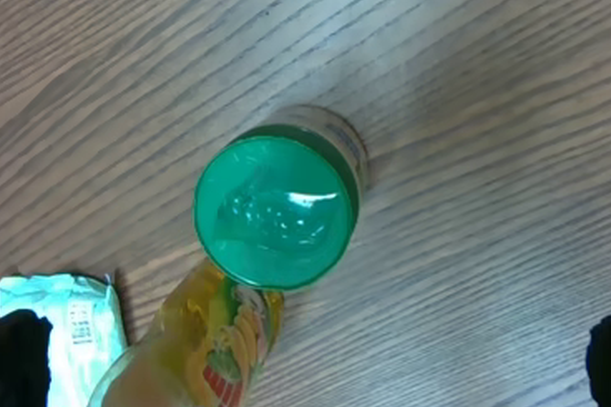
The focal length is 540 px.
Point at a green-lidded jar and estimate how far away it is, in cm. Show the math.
Position in the image: (283, 181)
Opposite edges: (230, 142), (341, 253)
Size in pixels = √((341 - 230)² + (253 - 142)²) = 157 px
True size ≈ 6.1 cm
Depth = focal length · true size / size in pixels = 540 · 6.1 / 157 = 21.0 cm
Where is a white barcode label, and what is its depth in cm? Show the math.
Position in the image: (80, 311)
Opposite edges: (80, 303), (80, 344)
Size in pixels = 344 - 303 = 41 px
True size ≈ 2.4 cm
Depth = focal length · true size / size in pixels = 540 · 2.4 / 41 = 31.6 cm
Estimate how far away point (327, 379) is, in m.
0.32
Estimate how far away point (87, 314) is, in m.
0.31
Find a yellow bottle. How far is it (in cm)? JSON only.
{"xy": [173, 387], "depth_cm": 21.3}
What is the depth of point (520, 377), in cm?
30.4
